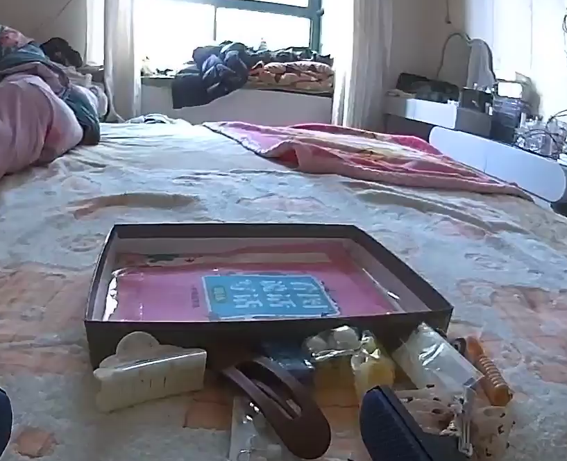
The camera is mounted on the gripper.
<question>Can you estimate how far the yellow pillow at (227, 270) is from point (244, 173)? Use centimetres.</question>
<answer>can't see any yellow pillow</answer>
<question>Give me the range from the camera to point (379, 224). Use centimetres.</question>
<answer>about 70.4 cm</answer>
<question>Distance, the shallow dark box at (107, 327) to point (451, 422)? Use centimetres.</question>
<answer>about 23.1 cm</answer>
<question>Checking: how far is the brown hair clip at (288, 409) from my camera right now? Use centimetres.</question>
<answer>about 23.3 cm</answer>
